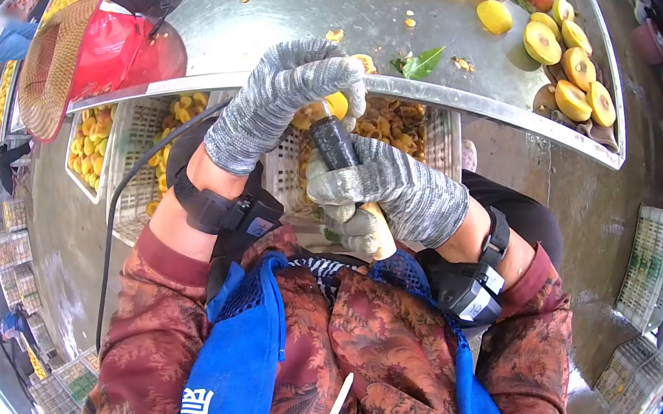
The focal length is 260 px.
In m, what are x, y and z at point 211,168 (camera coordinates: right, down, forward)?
(-0.090, -0.029, 0.180)

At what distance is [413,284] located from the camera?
1.033 feet

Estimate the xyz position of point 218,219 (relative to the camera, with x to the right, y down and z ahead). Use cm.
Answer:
(-9.3, 1.1, 20.3)

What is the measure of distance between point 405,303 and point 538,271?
0.135 meters

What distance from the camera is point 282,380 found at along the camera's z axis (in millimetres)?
141

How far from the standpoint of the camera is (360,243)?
180 mm

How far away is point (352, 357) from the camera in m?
0.184

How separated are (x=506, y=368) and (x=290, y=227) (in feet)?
1.113

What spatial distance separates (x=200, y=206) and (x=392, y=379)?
20.2 centimetres

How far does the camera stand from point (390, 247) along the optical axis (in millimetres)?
198

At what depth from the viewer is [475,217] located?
0.189m

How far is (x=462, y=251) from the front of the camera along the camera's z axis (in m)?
0.203

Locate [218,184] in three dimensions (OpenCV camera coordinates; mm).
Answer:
(-88, -18, 190)

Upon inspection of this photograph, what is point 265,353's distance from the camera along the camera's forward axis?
144 millimetres

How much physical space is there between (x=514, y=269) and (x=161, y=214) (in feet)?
1.023

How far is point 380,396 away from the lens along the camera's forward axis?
0.135 metres
